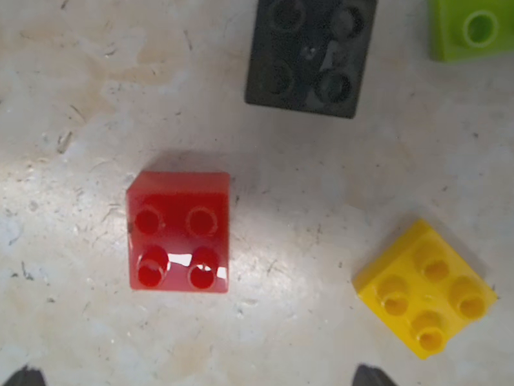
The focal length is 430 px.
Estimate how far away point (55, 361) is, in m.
0.169
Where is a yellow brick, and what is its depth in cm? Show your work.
Location: (422, 289)
Edges: (386, 251), (459, 330)
Apparent size = √((459 − 386)² + (330 − 251)²) = 108 px
Actual size ≈ 3.4 cm
Depth = focal length × actual size ÷ apparent size = 430 × 3.4 ÷ 108 = 13.5 cm
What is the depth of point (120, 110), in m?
0.147
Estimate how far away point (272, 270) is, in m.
0.153
